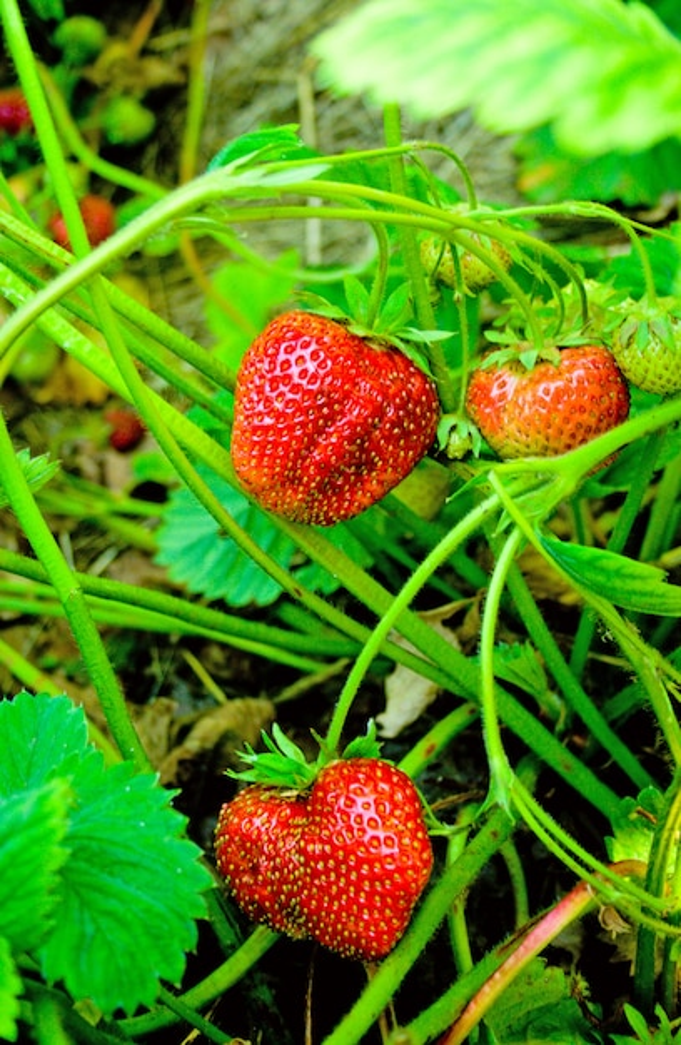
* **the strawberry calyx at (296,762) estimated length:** 3 cm
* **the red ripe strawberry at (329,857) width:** 4 cm
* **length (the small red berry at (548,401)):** 3 cm
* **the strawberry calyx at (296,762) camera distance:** 29 cm
